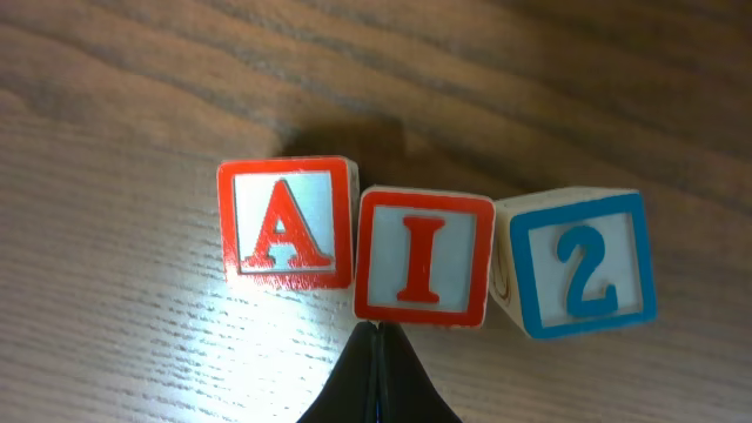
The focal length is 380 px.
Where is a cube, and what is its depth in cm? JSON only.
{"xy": [288, 197], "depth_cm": 8.5}
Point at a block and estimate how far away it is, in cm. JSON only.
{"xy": [424, 228], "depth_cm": 8.4}
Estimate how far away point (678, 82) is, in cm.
10.9
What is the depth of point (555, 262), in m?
0.083
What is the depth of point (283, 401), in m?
0.121
